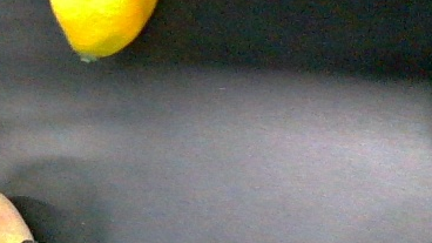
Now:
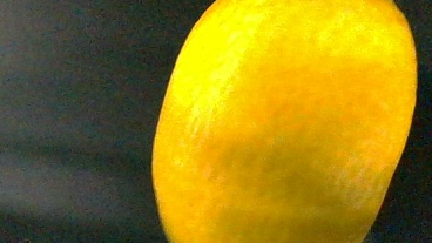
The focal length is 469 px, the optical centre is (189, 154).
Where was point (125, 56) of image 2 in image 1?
out of view
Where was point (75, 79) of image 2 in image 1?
out of view
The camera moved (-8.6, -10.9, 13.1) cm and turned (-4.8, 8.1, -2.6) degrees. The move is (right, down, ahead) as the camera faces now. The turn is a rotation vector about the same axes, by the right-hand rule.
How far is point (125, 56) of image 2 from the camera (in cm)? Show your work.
Same point in image 1: out of view, so can't triangulate
Depth ≈ 15.6 cm
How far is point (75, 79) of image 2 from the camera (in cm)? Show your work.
Same point in image 1: out of view, so can't triangulate
Depth ≈ 15.8 cm
